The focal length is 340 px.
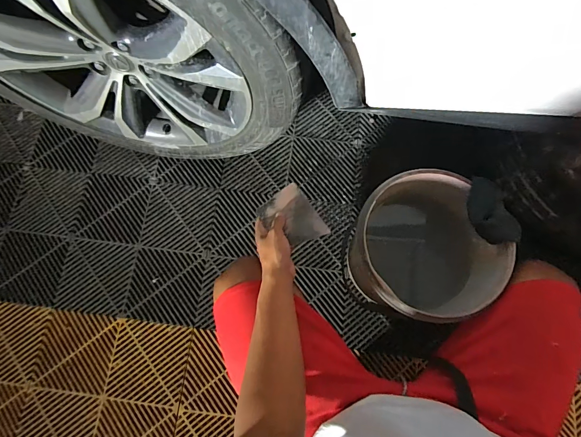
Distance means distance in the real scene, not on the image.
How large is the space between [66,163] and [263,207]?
76.6cm

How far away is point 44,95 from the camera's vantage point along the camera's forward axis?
2.592ft

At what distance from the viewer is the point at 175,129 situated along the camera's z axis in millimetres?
900

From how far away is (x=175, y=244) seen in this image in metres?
0.971

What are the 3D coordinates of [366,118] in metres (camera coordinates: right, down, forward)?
(0.240, -0.315, 1.057)

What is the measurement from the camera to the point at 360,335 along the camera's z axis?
0.905 metres

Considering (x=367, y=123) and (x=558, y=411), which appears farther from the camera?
(x=367, y=123)

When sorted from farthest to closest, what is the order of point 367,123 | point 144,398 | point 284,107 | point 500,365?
point 367,123
point 144,398
point 284,107
point 500,365

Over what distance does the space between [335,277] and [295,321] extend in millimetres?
424

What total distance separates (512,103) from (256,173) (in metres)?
0.666

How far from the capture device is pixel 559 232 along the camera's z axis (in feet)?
2.630

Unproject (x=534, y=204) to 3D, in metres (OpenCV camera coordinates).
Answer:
(0.622, -0.036, 0.856)

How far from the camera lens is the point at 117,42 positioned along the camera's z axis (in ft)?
2.055

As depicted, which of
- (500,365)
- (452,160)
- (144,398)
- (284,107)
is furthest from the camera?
(452,160)

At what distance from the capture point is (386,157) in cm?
101.8

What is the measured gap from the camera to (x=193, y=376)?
87.0 centimetres

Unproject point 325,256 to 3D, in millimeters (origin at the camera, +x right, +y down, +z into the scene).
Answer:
(100, 110, 964)

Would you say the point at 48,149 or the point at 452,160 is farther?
the point at 48,149

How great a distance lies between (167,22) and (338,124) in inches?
25.34

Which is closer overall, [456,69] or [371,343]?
[456,69]

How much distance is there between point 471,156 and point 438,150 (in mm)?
87

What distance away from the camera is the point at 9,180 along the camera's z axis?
1052 millimetres

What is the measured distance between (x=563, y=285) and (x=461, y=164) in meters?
0.452
